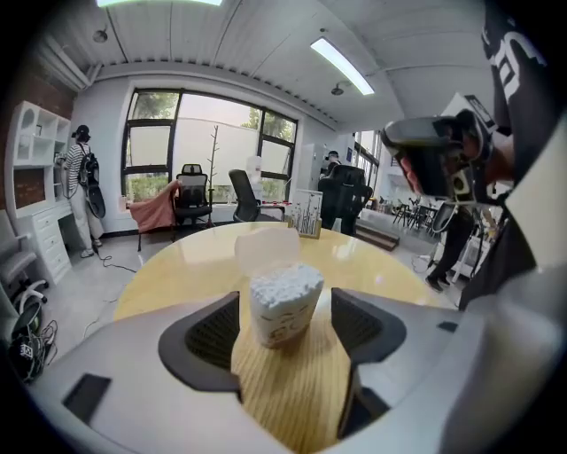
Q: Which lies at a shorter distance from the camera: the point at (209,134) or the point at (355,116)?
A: The point at (209,134)
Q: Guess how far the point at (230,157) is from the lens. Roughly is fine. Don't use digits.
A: Two hundred forty-four centimetres
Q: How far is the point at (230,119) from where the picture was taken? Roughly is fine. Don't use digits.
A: Two hundred sixteen centimetres
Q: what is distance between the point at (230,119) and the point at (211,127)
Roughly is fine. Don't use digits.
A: Forty-three centimetres
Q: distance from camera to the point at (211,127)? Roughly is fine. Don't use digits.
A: Two hundred three centimetres
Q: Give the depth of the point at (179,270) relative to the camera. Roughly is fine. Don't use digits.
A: Twenty centimetres
